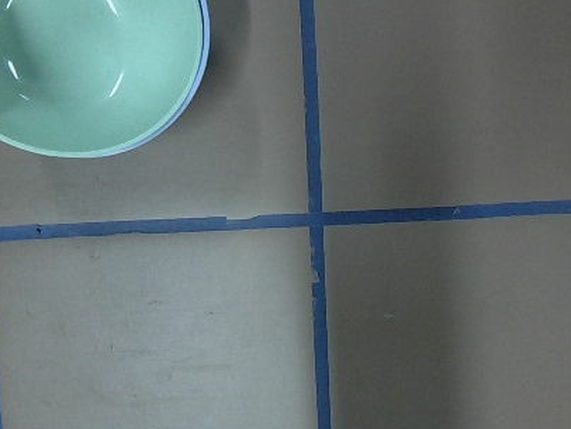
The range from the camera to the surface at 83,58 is 45 cm.
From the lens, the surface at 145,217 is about 48 cm away.
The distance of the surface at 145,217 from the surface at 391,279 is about 18 cm.
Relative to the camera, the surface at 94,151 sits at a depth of 39 cm.
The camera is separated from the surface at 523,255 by 47 cm.
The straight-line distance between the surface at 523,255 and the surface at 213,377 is 25 cm.
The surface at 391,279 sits 47 cm from the camera.
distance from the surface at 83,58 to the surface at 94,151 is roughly 9 cm
